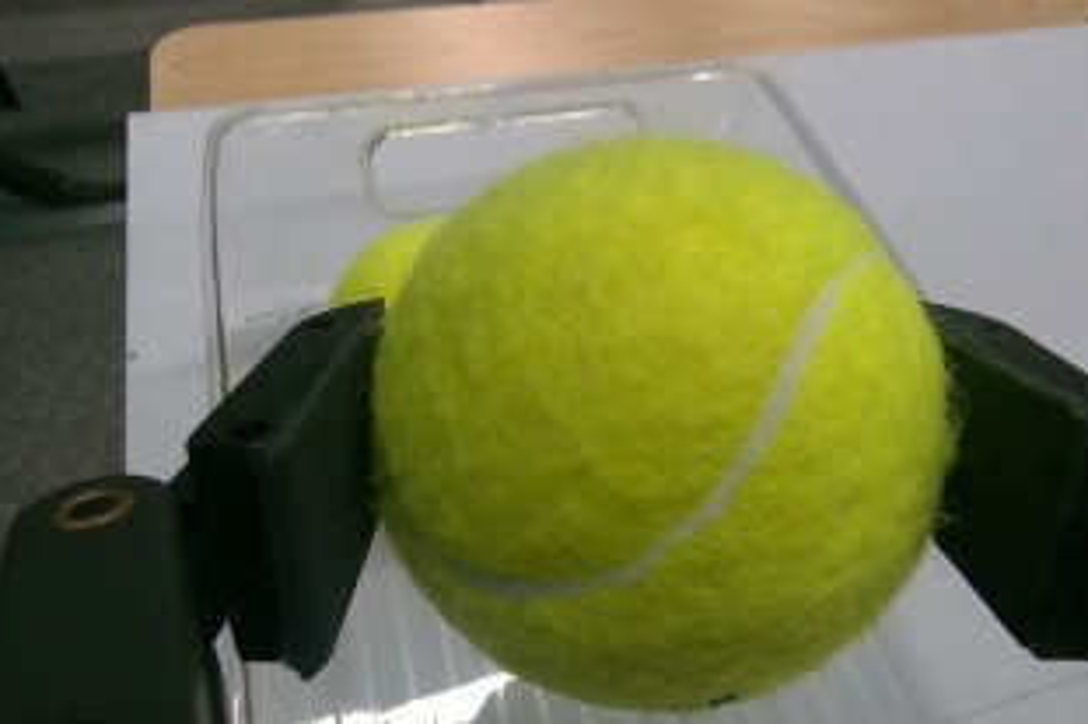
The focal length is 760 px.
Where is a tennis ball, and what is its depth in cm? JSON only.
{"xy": [662, 435], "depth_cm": 7.6}
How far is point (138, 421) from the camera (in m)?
0.23
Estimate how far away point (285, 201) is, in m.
0.28
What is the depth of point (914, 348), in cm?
8.5
